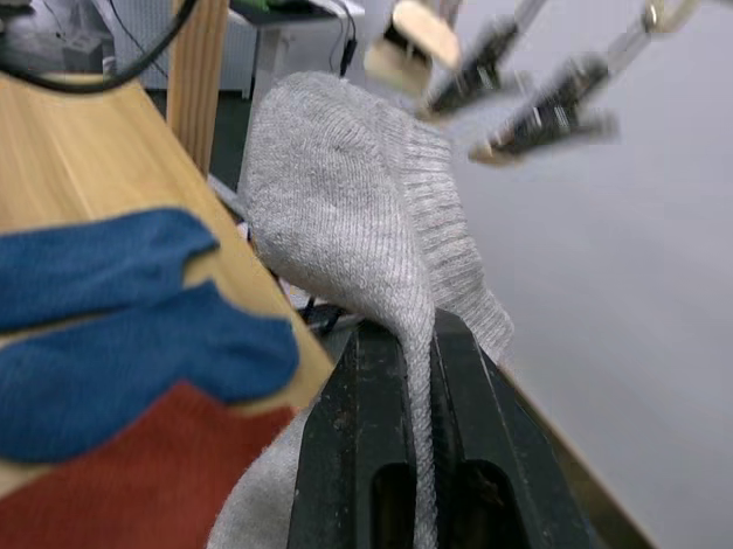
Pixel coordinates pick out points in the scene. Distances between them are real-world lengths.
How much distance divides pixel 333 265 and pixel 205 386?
209 mm

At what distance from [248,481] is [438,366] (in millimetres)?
53

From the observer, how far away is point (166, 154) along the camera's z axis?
40.0cm

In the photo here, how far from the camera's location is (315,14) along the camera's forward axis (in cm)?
95.3

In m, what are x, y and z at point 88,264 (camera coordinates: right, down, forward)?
(-0.181, -0.006, 0.295)

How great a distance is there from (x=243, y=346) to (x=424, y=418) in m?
0.24

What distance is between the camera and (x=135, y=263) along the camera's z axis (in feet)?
1.02

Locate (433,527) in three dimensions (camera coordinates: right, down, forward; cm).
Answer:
(1.0, 3.7, 6.6)

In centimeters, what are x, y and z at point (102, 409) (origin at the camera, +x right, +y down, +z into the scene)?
(-13.8, 7.0, 23.6)

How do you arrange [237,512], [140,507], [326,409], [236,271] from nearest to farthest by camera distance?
[326,409], [237,512], [140,507], [236,271]

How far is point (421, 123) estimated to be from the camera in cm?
13.1

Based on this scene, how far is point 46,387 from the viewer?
0.23 m

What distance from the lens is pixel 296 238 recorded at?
95 mm

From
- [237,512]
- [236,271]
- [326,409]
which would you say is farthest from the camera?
[236,271]

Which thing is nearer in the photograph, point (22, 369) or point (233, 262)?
point (22, 369)

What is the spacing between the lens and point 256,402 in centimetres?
27.5

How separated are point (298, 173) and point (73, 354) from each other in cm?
21.1

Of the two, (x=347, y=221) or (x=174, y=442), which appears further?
(x=174, y=442)

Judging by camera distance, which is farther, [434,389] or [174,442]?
[174,442]

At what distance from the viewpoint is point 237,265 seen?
342 mm

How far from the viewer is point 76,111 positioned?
0.40 metres

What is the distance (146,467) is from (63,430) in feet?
0.14

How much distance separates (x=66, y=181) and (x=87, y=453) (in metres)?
0.22
